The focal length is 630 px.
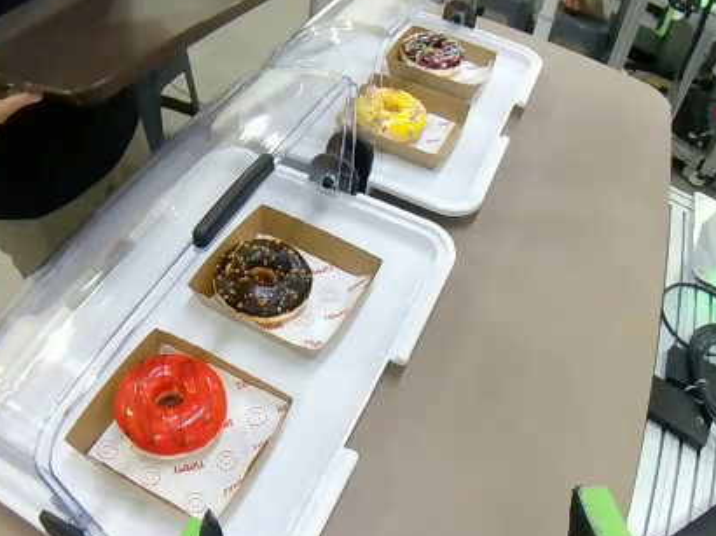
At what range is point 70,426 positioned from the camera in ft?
1.52

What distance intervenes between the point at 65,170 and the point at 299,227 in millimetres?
361

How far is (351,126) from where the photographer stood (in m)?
0.64

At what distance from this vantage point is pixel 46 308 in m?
0.38

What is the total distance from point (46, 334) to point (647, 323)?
0.60m

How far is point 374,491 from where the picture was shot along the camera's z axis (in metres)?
0.50

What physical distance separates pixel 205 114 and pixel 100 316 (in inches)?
9.16

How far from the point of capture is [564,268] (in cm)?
69.8

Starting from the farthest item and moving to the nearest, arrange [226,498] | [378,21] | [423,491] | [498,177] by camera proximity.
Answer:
[498,177] → [378,21] → [423,491] → [226,498]

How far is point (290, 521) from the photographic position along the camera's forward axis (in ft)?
1.50

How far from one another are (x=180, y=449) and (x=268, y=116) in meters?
0.28

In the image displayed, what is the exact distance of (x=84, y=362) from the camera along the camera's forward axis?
0.35 metres

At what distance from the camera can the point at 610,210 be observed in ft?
2.56

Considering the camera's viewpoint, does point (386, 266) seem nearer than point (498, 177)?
Yes

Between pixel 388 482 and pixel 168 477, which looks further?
pixel 388 482

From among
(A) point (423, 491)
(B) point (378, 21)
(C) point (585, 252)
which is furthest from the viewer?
(C) point (585, 252)

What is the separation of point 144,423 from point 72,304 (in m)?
0.14

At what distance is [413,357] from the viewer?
59.1 cm

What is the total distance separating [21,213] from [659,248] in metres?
0.84

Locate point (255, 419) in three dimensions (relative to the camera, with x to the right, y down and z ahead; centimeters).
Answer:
(-8.5, 12.5, 50.8)

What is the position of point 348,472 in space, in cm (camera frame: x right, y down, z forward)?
(-0.7, 16.1, 48.1)

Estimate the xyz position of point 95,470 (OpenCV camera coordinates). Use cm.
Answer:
(-21.1, 15.9, 45.9)

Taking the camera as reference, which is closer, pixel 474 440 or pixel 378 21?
pixel 474 440
